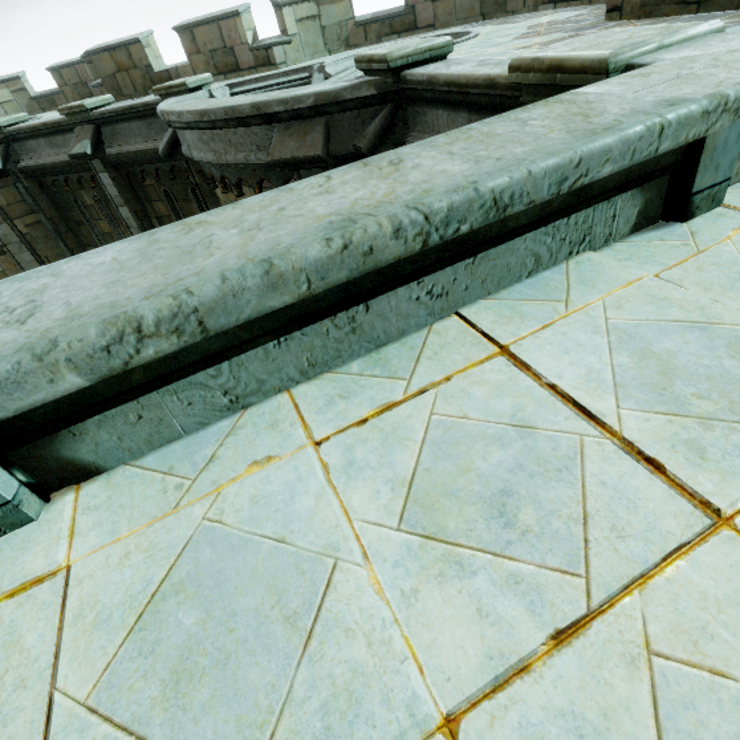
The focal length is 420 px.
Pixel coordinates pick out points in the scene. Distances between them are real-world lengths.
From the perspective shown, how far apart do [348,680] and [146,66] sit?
673 inches

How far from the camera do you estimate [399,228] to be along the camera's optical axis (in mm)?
1457

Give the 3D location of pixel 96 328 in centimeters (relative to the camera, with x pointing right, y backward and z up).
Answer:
(-80, -126, 12)

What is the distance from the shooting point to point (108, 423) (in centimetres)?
152

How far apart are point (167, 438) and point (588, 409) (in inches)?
59.6

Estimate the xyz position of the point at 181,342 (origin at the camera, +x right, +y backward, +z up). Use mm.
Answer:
(-596, -1356, 89)

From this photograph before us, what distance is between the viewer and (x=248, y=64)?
11843mm

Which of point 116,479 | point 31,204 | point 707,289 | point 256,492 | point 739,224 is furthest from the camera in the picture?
point 31,204

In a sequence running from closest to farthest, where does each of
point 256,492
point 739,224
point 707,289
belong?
point 256,492 → point 707,289 → point 739,224

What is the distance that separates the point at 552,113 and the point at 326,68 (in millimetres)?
9529

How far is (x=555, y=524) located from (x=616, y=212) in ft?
5.36

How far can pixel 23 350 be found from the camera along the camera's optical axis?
1232 millimetres

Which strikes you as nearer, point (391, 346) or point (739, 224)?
point (391, 346)

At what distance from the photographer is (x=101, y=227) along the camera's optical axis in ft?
43.7

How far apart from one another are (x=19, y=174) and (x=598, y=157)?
16.3 m

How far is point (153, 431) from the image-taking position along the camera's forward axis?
161cm

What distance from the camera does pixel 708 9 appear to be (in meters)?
4.98

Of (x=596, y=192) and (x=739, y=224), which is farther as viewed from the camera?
(x=739, y=224)

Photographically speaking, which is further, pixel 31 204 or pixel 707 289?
pixel 31 204

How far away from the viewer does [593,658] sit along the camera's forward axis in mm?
912

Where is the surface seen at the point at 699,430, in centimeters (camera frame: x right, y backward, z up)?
(97, -123, -18)

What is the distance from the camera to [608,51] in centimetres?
270

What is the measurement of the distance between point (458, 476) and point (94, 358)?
1.14 m
